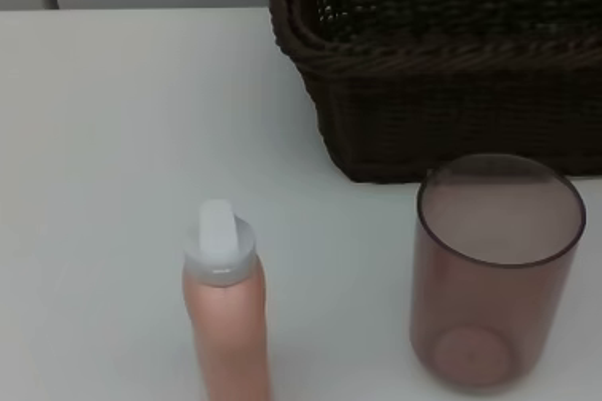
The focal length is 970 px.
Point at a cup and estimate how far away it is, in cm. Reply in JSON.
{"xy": [496, 271], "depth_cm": 38.2}
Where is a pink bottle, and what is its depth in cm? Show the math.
Position in the image: (230, 330)
Opposite edges: (192, 326), (265, 322)
Size in pixels = √((265 − 192)² + (326 − 322)²) = 73 px
True size ≈ 2.9 cm
Distance from the camera = focal length × true size ÷ size in pixels = 970 × 2.9 ÷ 73 = 38.5 cm
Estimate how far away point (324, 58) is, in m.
0.47
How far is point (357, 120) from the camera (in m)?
0.51
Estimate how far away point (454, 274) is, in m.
0.39
